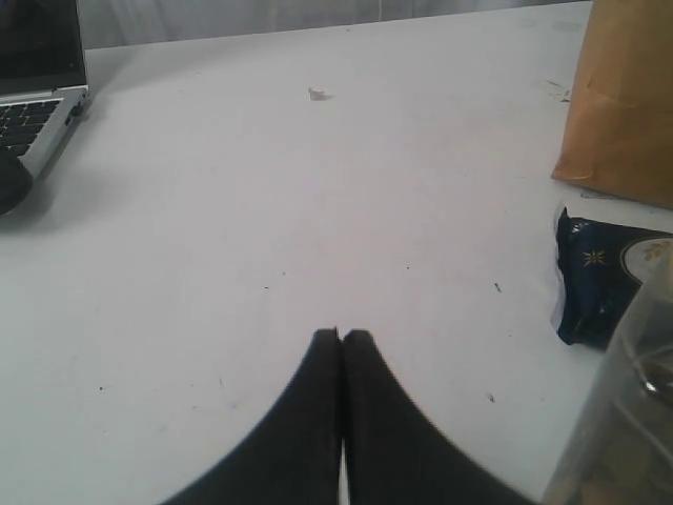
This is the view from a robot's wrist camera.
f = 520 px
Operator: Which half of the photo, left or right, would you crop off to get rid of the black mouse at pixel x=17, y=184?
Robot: left
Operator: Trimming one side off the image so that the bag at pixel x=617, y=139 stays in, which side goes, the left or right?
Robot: left
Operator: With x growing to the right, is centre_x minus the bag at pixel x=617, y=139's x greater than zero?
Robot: no
